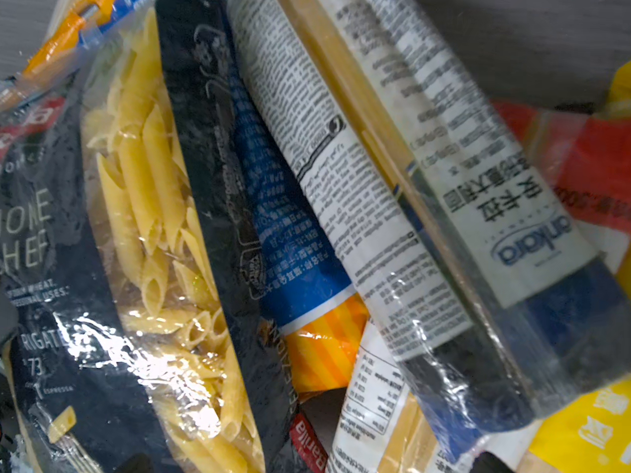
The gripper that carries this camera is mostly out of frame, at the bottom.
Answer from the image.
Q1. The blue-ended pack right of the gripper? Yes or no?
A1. Yes

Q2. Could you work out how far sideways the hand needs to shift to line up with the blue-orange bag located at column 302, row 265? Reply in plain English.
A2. Maybe 0.5 cm to the left.

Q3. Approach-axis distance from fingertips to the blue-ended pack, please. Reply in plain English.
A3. Something like 3.3 cm.

